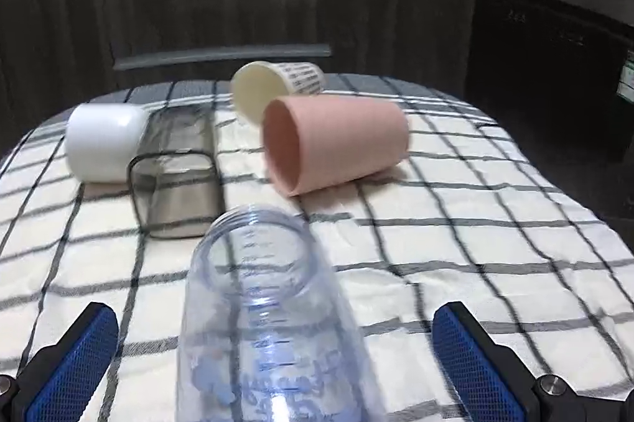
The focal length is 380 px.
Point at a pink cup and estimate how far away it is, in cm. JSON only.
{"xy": [318, 141], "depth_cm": 25.5}
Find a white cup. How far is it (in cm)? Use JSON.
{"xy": [104, 135], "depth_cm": 27.4}
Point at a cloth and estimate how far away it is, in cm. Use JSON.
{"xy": [464, 222], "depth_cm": 26.0}
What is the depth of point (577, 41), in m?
0.511
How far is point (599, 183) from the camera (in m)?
0.511
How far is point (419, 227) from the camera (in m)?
0.259
